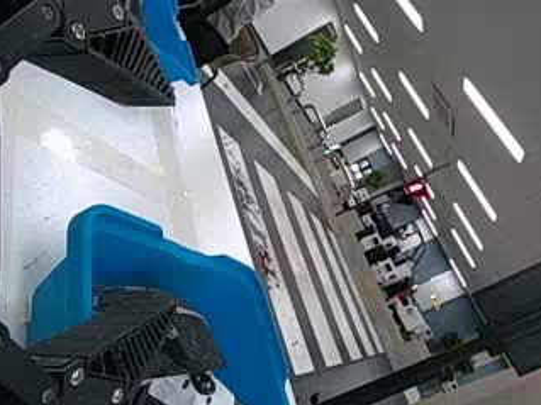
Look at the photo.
<question>Taking depth into account, what's the distance between the spot at pixel <170, 29> and the spot at pixel <514, 338>, in metres?</question>
<answer>Best guess: 1.49 m.</answer>
<question>Okay, how far behind the spot at pixel <475, 36> does the spot at pixel <370, 310> sit, in metres?</question>
<answer>Roughly 2.87 m.</answer>
<question>How far does the spot at pixel <284, 251> lie from the point of view of this shot, in metres?</question>
<answer>It's roughly 3.47 m from the lens.</answer>
<question>Which lies at the greater depth: the spot at pixel <411, 155> or the spot at pixel <514, 338>?</question>
<answer>My answer is the spot at pixel <411, 155>.</answer>
